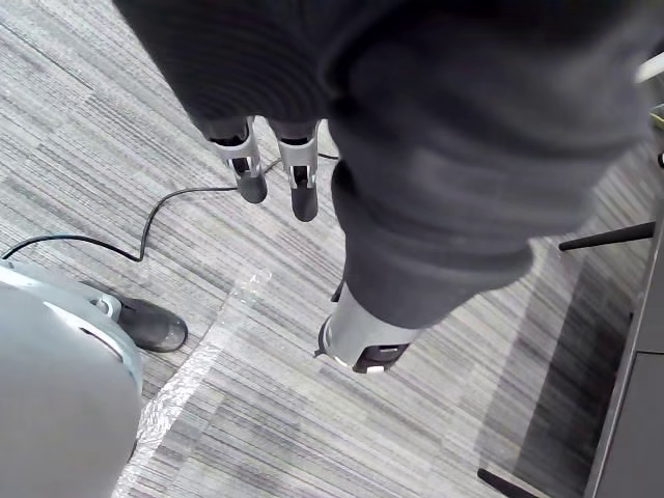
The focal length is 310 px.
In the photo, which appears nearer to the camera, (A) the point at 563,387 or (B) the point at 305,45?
(B) the point at 305,45

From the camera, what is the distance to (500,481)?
0.69 meters

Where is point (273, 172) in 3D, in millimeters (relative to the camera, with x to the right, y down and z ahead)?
(-144, -191, 669)

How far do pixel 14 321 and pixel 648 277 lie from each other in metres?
0.89

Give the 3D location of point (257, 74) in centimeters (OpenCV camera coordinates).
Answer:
(-1.7, -3.9, 6.5)

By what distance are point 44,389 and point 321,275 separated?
0.54 meters

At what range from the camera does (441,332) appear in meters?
0.76

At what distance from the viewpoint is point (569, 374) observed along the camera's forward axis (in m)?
0.90

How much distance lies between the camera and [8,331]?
0.489 feet

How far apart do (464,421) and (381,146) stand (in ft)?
2.81

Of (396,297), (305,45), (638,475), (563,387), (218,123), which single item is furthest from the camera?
(563,387)

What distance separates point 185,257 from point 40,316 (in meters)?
0.43

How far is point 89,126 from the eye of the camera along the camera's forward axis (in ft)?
1.85

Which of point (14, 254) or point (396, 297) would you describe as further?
point (14, 254)

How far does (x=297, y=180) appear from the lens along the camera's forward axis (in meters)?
0.17

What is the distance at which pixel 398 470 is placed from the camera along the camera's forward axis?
67.5 cm

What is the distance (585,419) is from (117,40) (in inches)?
57.77

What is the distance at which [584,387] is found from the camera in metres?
0.91

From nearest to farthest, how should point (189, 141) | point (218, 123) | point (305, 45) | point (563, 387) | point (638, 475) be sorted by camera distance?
point (305, 45) < point (218, 123) < point (638, 475) < point (189, 141) < point (563, 387)

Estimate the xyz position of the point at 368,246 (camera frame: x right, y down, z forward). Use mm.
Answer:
(6, -3, 66)

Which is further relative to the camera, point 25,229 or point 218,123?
point 25,229

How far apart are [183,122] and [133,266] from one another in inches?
11.78

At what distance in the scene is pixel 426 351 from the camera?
0.74 m
